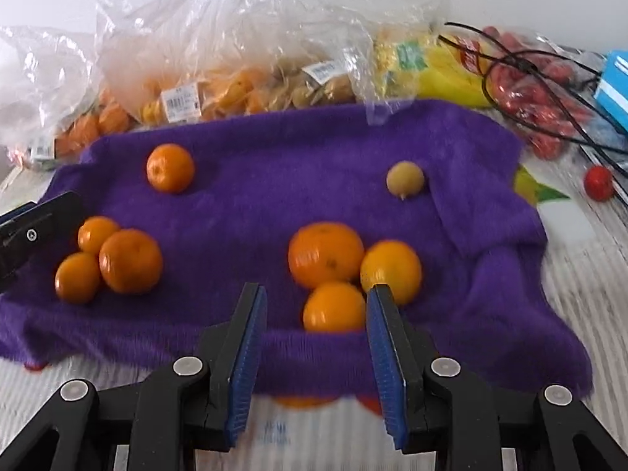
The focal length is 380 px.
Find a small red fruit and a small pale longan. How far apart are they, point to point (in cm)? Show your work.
Small red fruit: at (598, 182), depth ≈ 22.3 cm
Small pale longan: at (405, 179), depth ≈ 25.0 cm
Difference across the image ≈ 14.7 cm
Depth difference = 25.0 − 22.3 = 2.7 cm
Distance = √(difference across the image² + depth difference²) = √(14.7² + 2.7²) = 14.9 cm
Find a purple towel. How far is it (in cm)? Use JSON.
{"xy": [309, 148], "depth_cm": 31.5}
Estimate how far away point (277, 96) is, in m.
0.361
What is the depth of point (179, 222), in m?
0.279
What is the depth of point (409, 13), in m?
0.255
